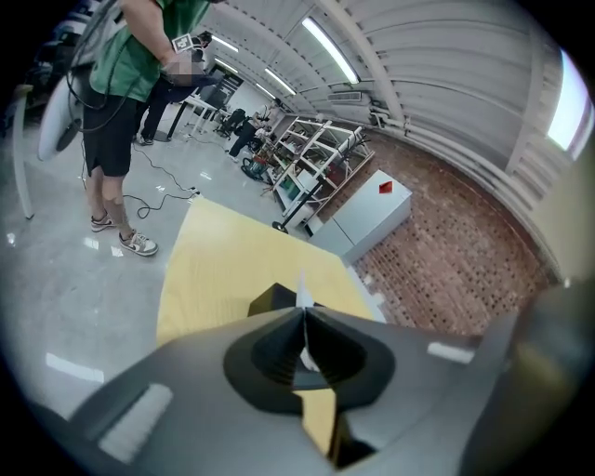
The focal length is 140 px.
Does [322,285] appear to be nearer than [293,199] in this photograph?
Yes

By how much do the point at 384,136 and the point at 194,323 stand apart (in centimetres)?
336.9

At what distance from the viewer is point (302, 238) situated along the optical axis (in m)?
2.369

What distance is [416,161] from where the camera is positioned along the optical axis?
165.3cm

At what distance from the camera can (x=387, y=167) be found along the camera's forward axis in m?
1.989

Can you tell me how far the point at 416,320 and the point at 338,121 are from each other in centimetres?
455.0

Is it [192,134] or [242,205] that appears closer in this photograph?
[242,205]

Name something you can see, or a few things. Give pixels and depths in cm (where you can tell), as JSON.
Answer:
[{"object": "brick wall", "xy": [456, 265]}, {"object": "white cabinet", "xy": [372, 212], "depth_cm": 142.3}]

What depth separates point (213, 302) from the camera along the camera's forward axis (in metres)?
0.159

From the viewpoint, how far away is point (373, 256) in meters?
1.849

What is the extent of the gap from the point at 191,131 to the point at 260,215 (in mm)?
2503

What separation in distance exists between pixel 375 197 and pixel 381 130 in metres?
1.897

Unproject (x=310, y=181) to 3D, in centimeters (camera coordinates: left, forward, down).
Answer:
(-15.3, 219.1, -90.9)

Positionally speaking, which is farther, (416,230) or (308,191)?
(308,191)

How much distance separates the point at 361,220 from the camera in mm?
1492

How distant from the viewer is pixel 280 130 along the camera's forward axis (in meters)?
4.716

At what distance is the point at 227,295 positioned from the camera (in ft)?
0.595

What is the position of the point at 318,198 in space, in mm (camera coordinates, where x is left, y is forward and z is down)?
(-356, 2736, -781)
